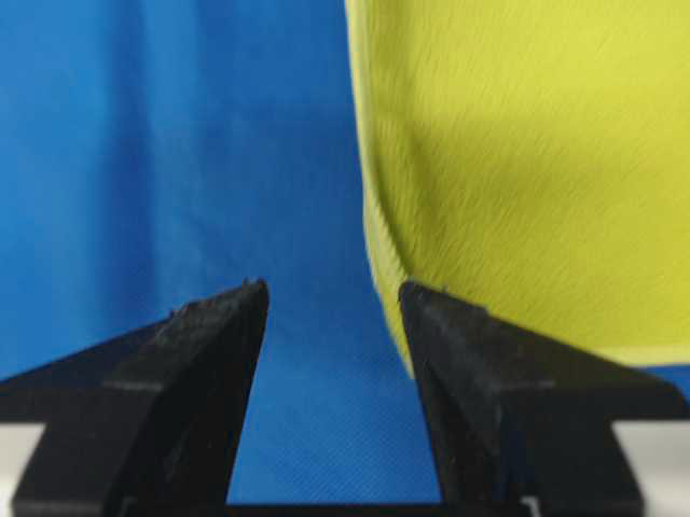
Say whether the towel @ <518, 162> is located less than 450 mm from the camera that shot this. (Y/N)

Y.

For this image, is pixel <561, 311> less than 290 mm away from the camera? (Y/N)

Y.

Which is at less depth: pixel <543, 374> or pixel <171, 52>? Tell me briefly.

It's pixel <543, 374>.

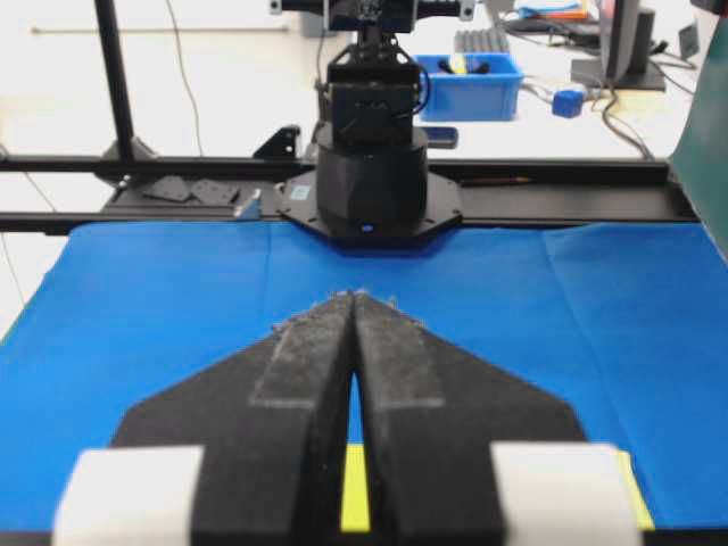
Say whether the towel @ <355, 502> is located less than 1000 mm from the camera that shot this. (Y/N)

Y.

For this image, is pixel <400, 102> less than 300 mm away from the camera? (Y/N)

N.

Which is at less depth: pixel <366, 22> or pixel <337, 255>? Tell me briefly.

It's pixel <366, 22>.

